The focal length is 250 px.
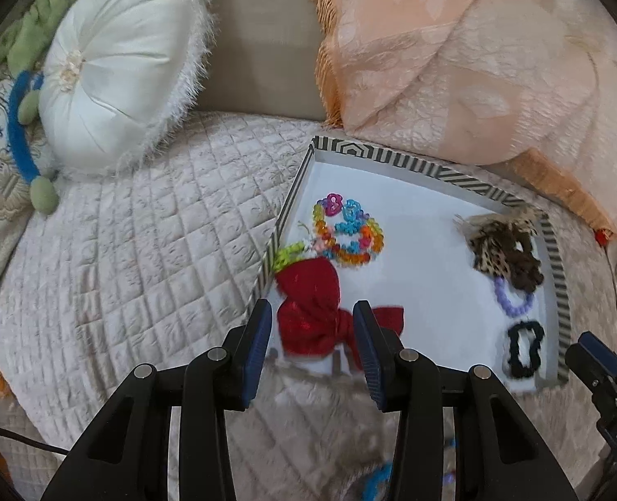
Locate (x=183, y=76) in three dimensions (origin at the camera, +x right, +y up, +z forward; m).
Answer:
(-0.152, 0.210, 0.226)

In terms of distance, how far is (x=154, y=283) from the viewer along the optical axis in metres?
0.21

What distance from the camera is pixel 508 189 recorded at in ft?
0.95

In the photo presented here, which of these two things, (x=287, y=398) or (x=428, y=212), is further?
(x=428, y=212)

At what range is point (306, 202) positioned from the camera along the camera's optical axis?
0.26m

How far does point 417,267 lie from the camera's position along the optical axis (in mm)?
223

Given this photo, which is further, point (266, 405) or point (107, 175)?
point (107, 175)

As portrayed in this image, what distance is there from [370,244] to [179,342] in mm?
192

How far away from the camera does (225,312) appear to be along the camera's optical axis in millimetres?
205

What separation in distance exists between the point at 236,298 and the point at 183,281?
5.6cm

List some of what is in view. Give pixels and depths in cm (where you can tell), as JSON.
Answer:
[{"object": "white round cushion", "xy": [121, 74]}, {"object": "quilt", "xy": [129, 246], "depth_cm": 23.2}, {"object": "peach fringed blanket", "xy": [478, 70], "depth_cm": 19.7}, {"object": "brown scrunchie", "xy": [504, 248], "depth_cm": 21.1}, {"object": "striped-rim white tray", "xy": [433, 172], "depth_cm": 25.3}, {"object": "green-and-blue plush toy", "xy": [24, 115]}]

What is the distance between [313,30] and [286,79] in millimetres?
93

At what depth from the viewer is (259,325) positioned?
98 mm

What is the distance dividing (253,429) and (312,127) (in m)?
0.37

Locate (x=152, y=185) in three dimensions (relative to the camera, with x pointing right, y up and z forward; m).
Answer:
(-0.201, 0.084, 0.274)

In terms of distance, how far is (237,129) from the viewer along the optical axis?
0.34 m

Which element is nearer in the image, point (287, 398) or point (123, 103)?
point (287, 398)

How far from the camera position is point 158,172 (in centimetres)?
28.5
